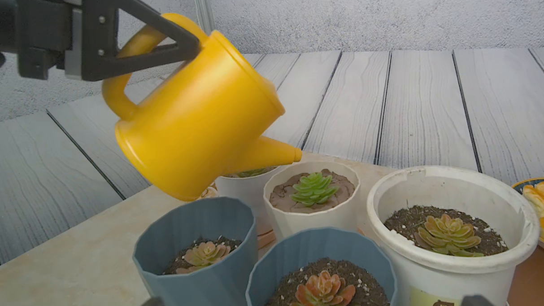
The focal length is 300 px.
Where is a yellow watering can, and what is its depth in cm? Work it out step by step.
Pixel: (189, 137)
Endpoints: (115, 133), (260, 76)
Size in pixels = sqrt((260 - 115)^2 + (133 - 76)^2) = 156 px
Physical size: about 12.5 cm
Distance from the camera = focal length * physical size / size in pixels = 300 * 12.5 / 156 = 24.0 cm
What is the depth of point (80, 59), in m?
0.207
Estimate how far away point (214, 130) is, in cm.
25.0
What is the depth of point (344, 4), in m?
0.696
